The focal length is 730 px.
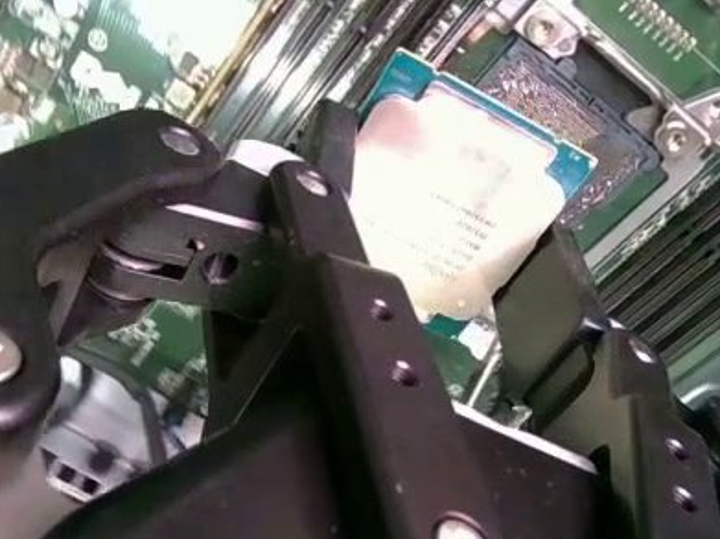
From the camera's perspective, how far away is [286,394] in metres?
0.082

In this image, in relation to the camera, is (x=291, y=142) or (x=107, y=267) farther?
(x=291, y=142)

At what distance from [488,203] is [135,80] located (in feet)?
0.360

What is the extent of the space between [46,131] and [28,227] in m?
0.148

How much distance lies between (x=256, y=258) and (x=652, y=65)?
0.127 meters

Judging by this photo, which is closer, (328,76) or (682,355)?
(328,76)

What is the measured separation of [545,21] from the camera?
17.3 cm

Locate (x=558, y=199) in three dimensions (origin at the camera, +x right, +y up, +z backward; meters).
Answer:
(0.039, 0.014, -0.143)

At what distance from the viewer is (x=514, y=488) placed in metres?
0.083

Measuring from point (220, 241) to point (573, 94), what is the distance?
118 mm

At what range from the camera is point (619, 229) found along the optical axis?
0.677ft

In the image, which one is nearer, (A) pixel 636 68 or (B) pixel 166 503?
(B) pixel 166 503

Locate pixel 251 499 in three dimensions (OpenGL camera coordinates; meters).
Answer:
(-0.010, -0.020, -0.065)

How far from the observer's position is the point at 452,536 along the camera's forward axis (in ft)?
0.206

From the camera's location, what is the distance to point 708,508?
8.5cm

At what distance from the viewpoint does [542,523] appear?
0.262 ft

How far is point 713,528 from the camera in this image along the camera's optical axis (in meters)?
0.083

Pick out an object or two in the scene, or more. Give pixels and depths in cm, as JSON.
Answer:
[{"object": "cpu", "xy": [468, 210], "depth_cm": 14.3}, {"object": "open socket", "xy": [597, 113], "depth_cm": 18.8}]
